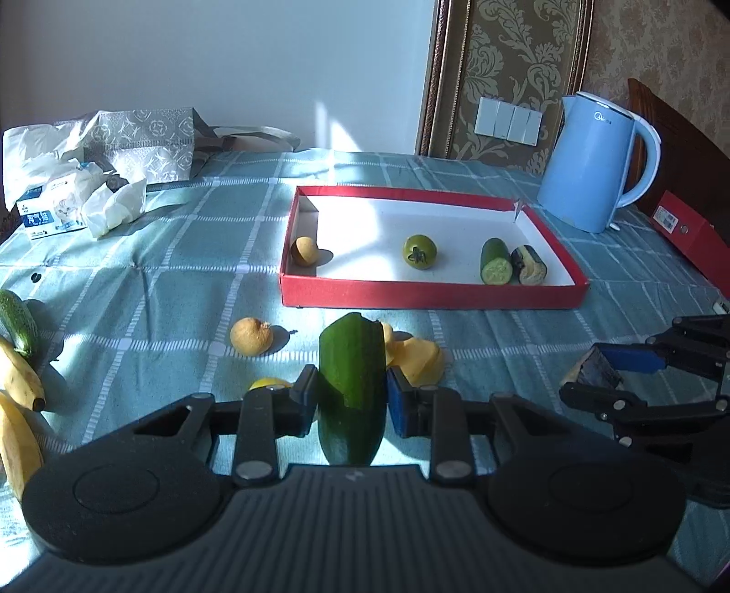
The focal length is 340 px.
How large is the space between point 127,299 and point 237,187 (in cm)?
24.9

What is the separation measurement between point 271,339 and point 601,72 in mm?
1025

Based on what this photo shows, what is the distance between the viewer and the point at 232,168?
517mm

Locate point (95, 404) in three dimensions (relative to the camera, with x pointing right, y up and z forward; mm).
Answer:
(-192, -86, 188)

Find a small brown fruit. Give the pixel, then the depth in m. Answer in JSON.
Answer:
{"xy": [305, 251], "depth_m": 0.315}

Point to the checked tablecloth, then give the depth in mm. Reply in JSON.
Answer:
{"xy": [183, 256], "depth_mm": 327}

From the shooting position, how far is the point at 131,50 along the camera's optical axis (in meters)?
0.521

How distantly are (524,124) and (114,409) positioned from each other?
87.4 cm

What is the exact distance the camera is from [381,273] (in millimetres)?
331

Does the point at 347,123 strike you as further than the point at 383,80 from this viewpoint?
Yes

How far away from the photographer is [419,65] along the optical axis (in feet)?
1.971

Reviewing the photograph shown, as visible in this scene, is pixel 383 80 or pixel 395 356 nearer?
pixel 395 356

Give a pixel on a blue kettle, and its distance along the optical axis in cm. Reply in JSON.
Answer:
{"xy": [598, 160], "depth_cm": 42.0}

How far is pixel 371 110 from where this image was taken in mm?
705

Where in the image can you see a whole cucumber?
(17, 322)

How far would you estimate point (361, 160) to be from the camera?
0.582 metres

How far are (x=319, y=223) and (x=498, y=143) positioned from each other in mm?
548

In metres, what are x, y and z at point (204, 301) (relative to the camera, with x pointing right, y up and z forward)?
(-0.131, -0.011, 0.280)

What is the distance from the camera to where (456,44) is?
0.536m

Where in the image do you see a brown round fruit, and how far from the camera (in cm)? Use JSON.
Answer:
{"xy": [251, 335], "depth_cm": 23.3}

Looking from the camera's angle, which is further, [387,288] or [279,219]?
[279,219]

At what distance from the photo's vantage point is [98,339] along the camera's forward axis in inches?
9.11

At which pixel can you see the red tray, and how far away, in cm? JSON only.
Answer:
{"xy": [429, 297], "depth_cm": 28.5}
